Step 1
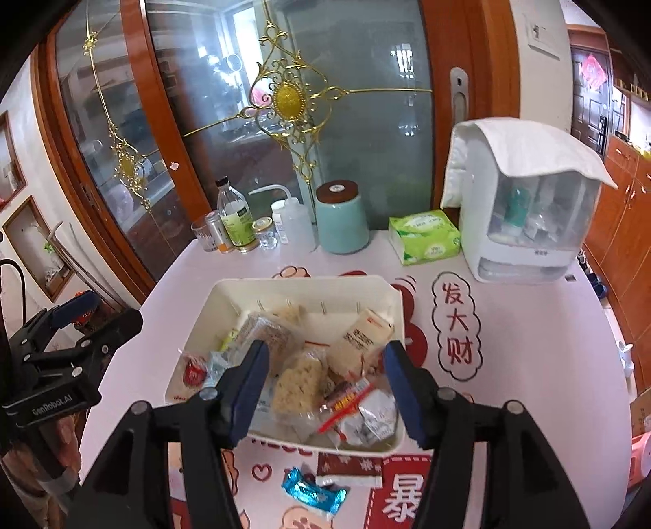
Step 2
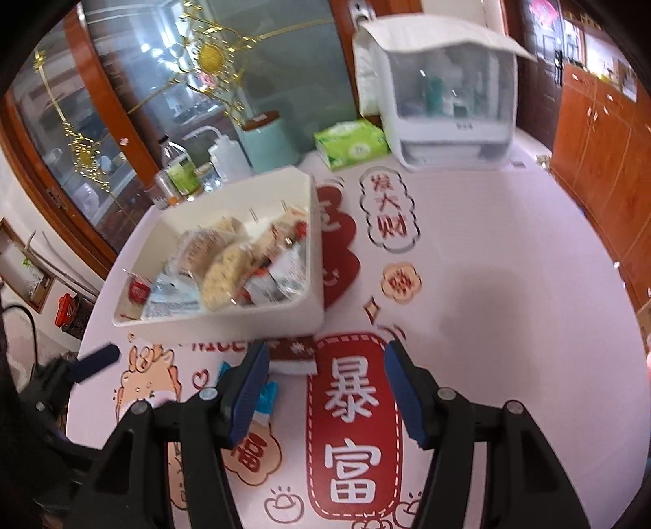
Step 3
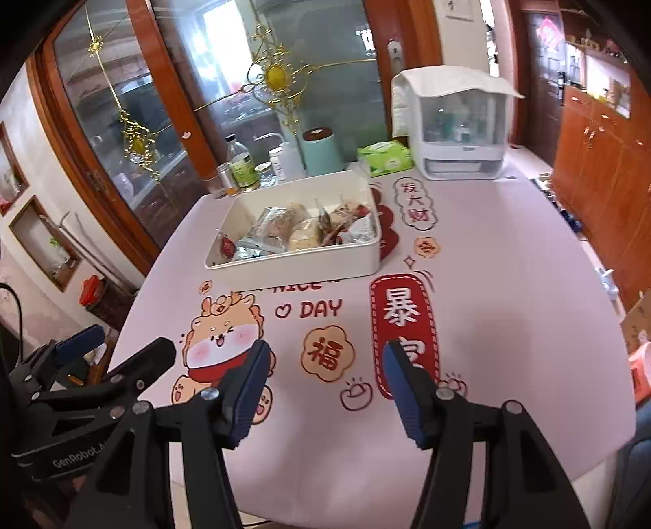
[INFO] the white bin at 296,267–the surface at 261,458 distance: 30.2cm.
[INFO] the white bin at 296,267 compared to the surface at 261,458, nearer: The surface at 261,458.
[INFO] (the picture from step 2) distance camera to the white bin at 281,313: 22.5cm.
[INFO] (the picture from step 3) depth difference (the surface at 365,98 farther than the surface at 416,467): 36.3cm.
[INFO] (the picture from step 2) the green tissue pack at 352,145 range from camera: 43.8cm.
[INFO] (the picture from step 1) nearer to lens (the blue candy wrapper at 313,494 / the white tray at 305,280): The blue candy wrapper.
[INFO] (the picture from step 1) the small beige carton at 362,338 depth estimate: 36.7cm.
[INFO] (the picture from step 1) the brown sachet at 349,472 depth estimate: 23.7cm.
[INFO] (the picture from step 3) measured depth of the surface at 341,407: 30.1cm.
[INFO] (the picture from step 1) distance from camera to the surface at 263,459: 27.3cm.
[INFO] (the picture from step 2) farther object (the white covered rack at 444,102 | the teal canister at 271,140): The teal canister.
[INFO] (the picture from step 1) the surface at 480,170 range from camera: 30.9cm.
